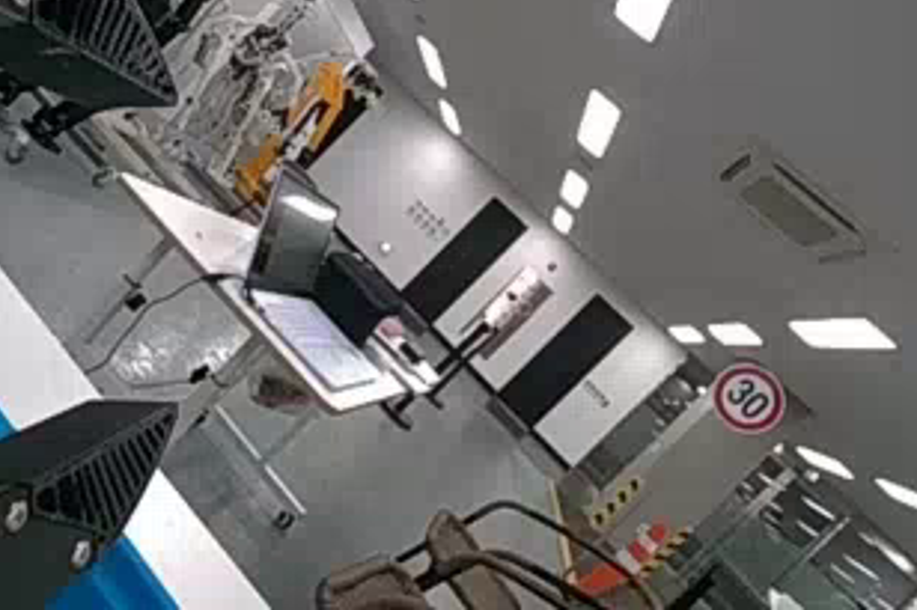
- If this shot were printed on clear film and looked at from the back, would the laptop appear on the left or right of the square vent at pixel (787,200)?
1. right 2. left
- 1. right
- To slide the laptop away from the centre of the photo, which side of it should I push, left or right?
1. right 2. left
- 1. right
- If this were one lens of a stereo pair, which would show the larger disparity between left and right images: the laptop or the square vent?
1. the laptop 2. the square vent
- 1. the laptop
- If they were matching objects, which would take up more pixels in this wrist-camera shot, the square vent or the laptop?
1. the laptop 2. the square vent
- 1. the laptop
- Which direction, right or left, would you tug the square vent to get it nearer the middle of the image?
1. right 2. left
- 2. left
